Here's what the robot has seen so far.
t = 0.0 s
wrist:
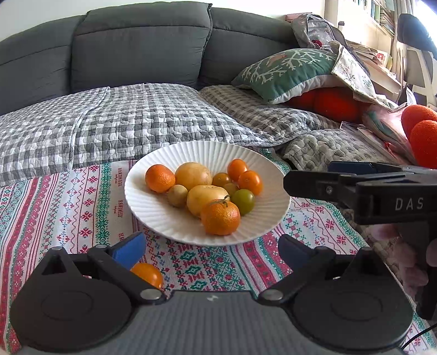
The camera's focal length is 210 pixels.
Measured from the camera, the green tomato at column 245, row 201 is 23.4 centimeters away.
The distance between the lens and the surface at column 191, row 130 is 37.8 centimeters.
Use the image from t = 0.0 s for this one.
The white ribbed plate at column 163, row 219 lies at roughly 21.4 centimeters from the camera.
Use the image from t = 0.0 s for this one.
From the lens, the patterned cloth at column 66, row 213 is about 22.3 centimeters away.
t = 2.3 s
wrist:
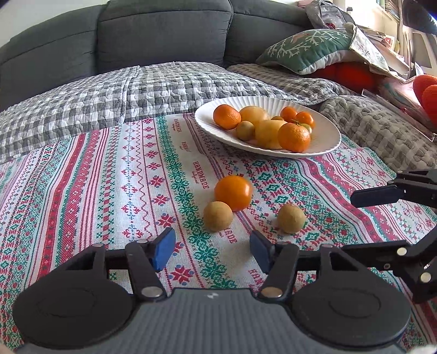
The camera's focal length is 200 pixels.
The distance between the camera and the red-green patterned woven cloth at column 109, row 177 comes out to 21.7 centimeters.
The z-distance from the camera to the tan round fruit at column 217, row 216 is 16.4 centimeters.
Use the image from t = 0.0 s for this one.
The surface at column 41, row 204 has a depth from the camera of 22.9 centimeters.
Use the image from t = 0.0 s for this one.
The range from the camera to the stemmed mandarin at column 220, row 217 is 18.7 centimeters.
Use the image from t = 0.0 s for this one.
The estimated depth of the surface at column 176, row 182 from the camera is 26.2 centimeters.
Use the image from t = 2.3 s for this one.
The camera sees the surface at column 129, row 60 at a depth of 66.4 centimeters.
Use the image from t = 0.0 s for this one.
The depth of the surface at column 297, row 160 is 36.4 centimeters.
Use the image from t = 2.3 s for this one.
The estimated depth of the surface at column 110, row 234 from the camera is 15.7 centimeters.
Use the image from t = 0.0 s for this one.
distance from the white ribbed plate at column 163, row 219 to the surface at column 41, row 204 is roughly 21.5 centimeters
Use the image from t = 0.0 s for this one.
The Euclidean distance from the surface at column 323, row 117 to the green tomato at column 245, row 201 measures 44.0 centimeters.
